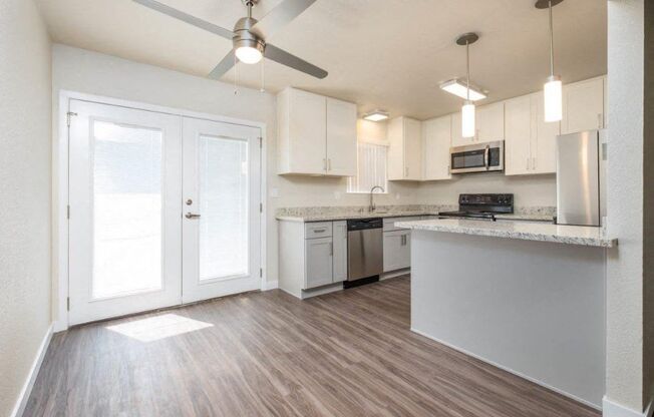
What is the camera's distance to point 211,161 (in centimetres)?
336

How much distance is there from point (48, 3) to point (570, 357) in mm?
3970

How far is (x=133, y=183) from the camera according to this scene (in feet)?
9.56

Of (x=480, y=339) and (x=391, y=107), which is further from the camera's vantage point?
(x=391, y=107)

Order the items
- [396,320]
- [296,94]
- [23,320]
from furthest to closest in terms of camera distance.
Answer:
1. [296,94]
2. [396,320]
3. [23,320]

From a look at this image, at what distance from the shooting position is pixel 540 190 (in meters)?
4.12

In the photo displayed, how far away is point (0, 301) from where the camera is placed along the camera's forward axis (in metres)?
1.33

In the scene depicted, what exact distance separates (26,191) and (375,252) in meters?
3.38

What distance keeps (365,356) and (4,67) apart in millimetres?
2576

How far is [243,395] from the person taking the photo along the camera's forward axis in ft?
5.72

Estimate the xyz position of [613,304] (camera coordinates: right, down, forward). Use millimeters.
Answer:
(1411, 472, 1510)

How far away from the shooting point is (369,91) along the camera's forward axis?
3.81 metres

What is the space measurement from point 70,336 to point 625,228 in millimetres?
3814

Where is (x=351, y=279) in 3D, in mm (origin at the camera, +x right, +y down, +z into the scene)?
(308, 887, 3846)

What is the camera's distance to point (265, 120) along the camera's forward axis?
3766 mm

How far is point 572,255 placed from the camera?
5.53 feet

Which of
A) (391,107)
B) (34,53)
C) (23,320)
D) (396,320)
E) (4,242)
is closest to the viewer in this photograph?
(4,242)

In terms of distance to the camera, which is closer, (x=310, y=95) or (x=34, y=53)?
(x=34, y=53)

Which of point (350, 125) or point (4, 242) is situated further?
point (350, 125)

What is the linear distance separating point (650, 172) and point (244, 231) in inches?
132

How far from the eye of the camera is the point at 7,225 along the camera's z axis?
1.46 m

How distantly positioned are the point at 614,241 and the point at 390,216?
111 inches

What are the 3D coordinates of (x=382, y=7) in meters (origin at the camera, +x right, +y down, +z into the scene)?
(0.39, -1.42, 2.16)
